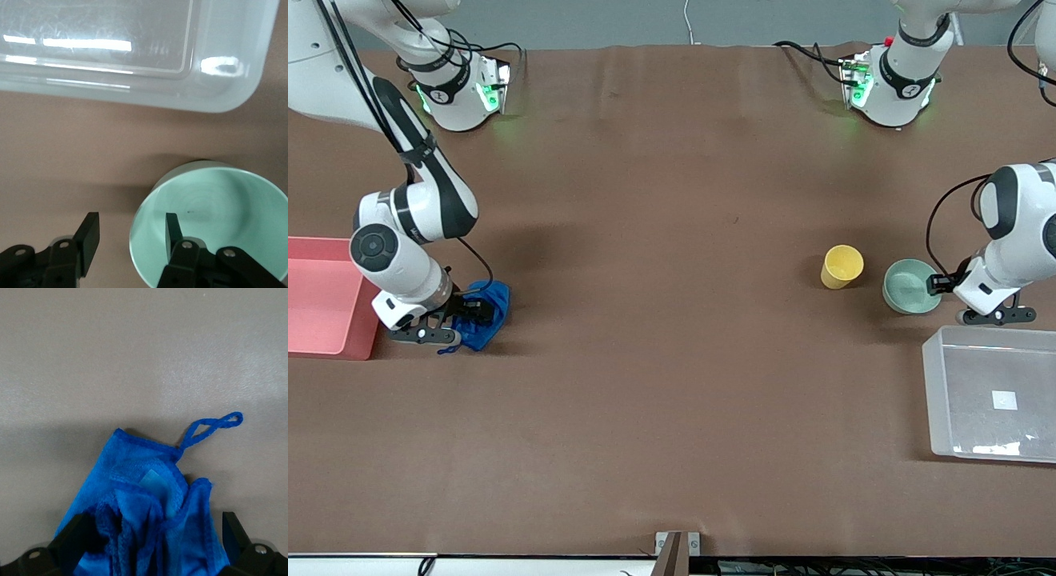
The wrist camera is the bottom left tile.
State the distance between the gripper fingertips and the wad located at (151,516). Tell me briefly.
The straight-line distance between the gripper tips and the wad located at (151,516) is 3.0 centimetres.
